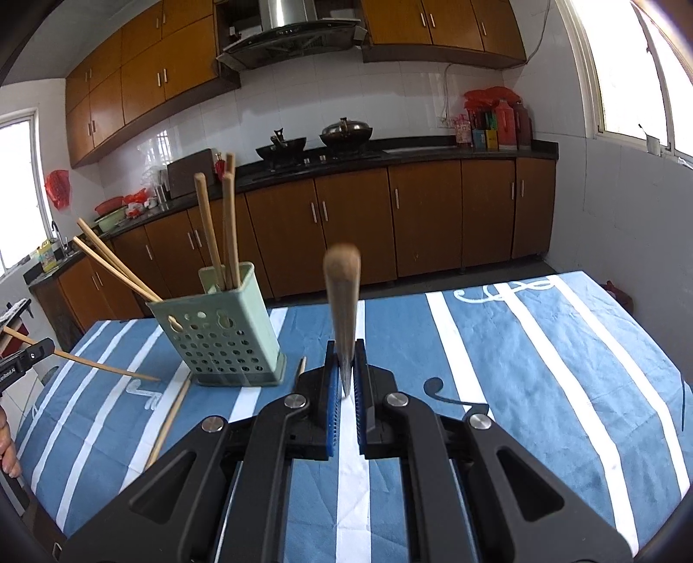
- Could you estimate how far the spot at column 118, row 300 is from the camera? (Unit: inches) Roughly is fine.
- 55 inches from the camera.
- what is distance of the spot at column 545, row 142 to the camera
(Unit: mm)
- Depth: 1244 millimeters.
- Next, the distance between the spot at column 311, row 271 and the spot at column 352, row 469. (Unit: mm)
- About 1383 millimeters.
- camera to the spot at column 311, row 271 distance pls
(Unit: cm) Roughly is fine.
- It's about 155 centimeters away.
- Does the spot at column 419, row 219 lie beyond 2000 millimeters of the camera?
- No
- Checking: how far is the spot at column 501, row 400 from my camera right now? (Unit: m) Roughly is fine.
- Maybe 0.24 meters.
